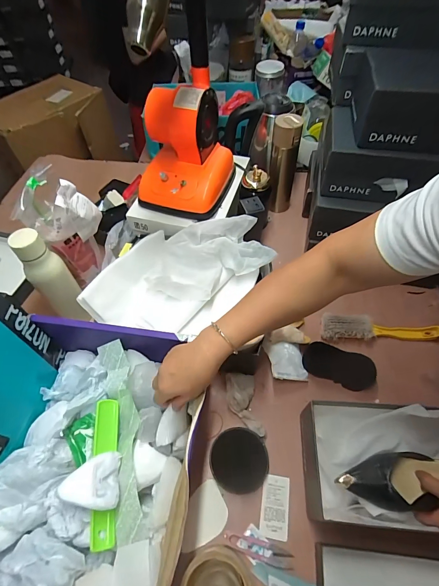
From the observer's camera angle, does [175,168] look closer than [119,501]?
No

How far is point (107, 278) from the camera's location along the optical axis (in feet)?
1.97

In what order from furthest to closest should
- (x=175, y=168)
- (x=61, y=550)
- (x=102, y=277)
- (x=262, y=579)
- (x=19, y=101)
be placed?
(x=19, y=101) > (x=175, y=168) > (x=102, y=277) > (x=262, y=579) > (x=61, y=550)

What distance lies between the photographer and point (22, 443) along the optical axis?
47.5 centimetres

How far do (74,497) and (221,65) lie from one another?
1.19 metres

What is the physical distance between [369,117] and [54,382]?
0.69 m

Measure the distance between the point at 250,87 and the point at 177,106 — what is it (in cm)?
54.3

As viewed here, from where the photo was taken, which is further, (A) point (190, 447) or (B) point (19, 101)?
(B) point (19, 101)

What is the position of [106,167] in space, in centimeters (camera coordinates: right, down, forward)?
(-38.2, -42.3, 105.2)

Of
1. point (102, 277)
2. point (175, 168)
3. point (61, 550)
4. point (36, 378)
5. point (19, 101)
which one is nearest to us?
point (61, 550)

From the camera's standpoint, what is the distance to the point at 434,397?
58.2cm

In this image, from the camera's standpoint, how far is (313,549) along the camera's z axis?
45.5 centimetres

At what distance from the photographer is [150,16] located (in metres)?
0.43

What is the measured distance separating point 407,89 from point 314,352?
45.8 centimetres

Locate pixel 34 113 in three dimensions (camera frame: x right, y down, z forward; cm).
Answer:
(-78.2, -75.8, 131.5)

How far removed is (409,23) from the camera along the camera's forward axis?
51.5 centimetres

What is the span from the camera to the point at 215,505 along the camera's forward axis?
1.605ft

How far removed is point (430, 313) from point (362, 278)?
1.332 ft

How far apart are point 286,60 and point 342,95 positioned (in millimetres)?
618

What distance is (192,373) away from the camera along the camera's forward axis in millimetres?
413

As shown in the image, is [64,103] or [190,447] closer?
[190,447]

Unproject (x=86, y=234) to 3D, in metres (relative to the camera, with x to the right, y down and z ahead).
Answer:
(-0.268, -0.117, 0.625)

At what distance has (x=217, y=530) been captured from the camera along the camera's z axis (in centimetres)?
46.9
